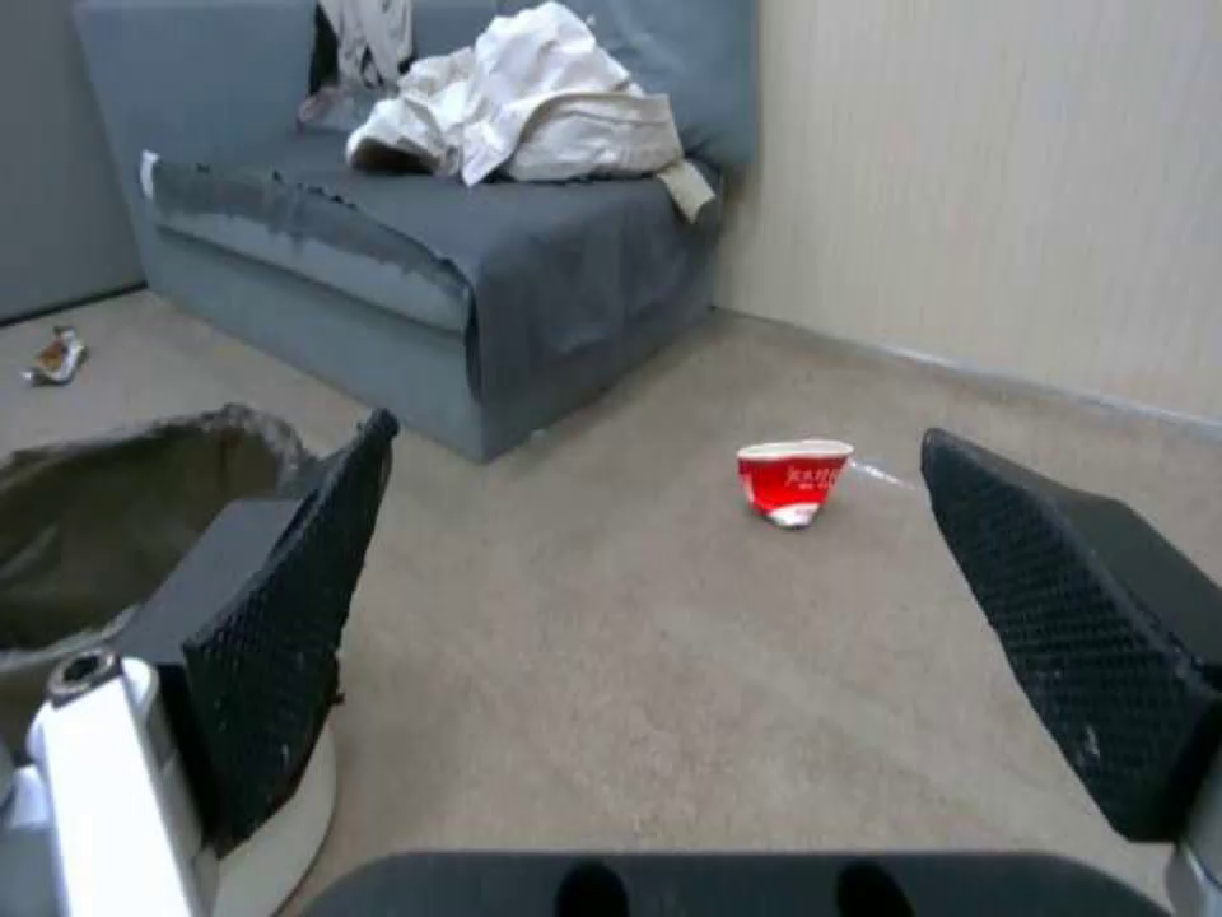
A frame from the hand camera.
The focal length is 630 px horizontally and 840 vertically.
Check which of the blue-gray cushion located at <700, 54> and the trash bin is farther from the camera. The blue-gray cushion is the farther one.
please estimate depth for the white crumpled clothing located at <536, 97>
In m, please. About 1.083 metres.
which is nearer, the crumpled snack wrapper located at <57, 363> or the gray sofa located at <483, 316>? The gray sofa, I think.
